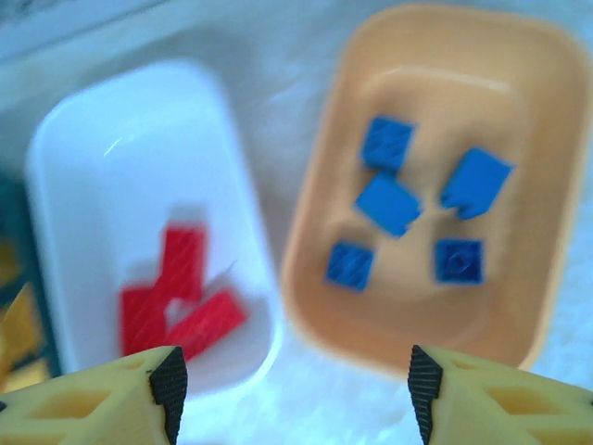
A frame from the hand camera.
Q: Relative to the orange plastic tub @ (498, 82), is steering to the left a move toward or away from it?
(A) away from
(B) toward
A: (A) away from
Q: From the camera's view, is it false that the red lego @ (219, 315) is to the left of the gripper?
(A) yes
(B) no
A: (B) no
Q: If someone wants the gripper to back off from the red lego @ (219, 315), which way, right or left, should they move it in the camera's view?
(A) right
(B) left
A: (A) right
